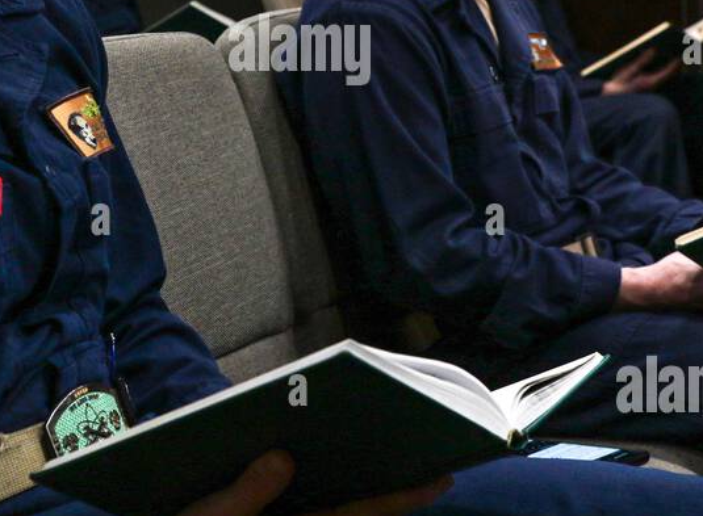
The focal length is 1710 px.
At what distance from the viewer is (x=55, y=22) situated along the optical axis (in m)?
1.49

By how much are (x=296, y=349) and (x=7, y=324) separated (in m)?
0.87

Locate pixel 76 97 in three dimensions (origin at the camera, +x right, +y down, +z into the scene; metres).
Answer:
(-0.23, -0.14, 1.44)

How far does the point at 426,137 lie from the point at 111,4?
8.60 ft

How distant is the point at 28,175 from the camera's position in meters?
1.33

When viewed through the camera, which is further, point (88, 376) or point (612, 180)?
point (612, 180)

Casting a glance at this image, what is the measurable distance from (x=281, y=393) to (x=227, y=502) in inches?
5.4

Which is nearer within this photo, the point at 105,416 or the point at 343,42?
the point at 105,416

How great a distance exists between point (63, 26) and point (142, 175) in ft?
1.27

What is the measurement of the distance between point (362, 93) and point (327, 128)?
0.07m

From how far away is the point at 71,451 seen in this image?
4.39ft

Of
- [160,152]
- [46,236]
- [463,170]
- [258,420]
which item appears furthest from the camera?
[463,170]

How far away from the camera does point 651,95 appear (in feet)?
15.2

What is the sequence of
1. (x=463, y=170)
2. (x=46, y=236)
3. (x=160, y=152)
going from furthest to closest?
1. (x=463, y=170)
2. (x=160, y=152)
3. (x=46, y=236)

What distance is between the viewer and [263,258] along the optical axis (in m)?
2.06

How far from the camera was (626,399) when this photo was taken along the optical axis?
2.20 metres

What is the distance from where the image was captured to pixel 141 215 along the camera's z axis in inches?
60.5

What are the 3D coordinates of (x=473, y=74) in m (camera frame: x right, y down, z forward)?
(0.17, -0.25, 2.31)

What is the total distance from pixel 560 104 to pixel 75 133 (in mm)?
1319

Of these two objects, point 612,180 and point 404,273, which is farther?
point 612,180

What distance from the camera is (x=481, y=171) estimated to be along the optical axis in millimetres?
2302

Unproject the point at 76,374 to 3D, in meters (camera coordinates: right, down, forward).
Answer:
(-0.22, 0.09, 1.37)

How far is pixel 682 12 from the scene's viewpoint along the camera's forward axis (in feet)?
20.0
